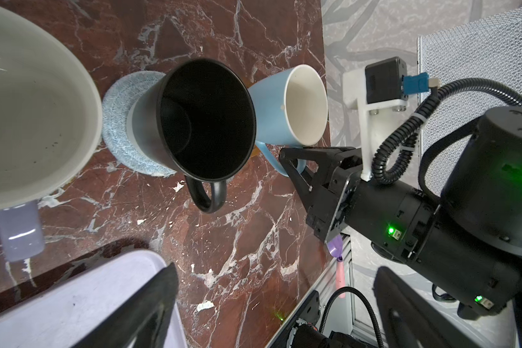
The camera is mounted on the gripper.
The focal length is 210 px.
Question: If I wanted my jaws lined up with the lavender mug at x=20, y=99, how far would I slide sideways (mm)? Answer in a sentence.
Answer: Laterally, the lavender mug at x=20, y=99 lies away from the gripper tips by 188 millimetres to the left.

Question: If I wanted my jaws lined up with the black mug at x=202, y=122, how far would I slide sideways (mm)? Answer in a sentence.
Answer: Laterally, the black mug at x=202, y=122 lies away from the gripper tips by 81 millimetres to the left.

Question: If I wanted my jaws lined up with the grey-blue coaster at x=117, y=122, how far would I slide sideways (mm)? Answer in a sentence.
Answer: Laterally, the grey-blue coaster at x=117, y=122 lies away from the gripper tips by 150 millimetres to the left.

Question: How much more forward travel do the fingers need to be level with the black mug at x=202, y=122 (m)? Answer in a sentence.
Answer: The gripper's remaining advance to be level with the black mug at x=202, y=122 is 0.170 metres.

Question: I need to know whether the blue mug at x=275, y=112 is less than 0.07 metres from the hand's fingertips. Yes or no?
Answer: No.

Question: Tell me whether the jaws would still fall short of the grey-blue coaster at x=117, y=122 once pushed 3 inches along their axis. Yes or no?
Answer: Yes.

